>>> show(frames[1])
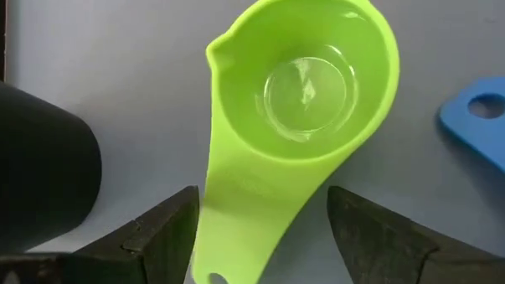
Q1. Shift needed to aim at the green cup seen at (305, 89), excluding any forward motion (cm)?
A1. right 1.9; up 3.9

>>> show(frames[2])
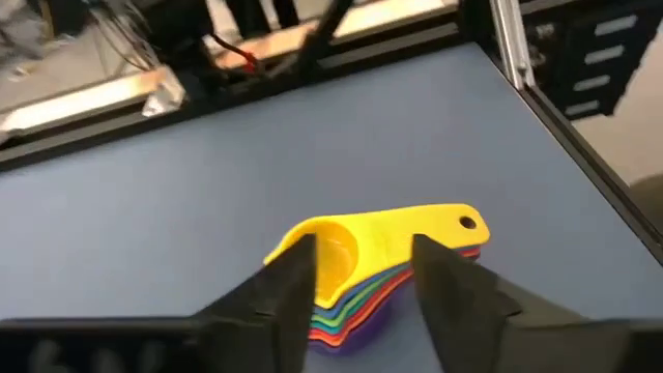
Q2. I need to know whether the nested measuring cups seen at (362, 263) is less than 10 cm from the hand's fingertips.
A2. Yes.

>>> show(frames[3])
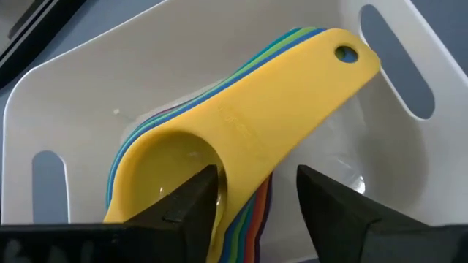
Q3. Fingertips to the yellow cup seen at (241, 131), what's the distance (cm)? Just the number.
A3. 2.7

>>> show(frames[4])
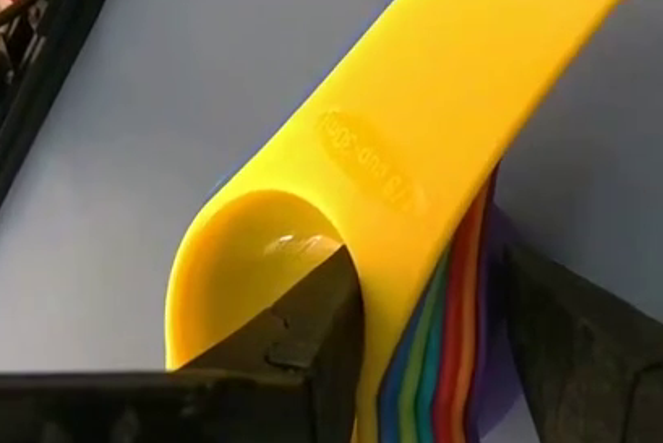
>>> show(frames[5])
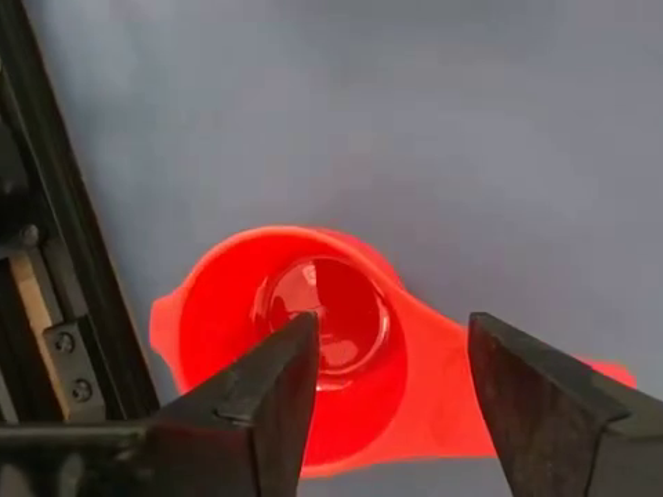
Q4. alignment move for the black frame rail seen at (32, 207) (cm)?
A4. left 13.7; up 1.2

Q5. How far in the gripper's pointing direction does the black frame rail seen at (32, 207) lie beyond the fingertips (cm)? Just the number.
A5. 7.3

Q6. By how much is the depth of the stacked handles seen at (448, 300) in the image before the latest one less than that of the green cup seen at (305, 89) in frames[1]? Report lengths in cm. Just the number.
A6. 2.2

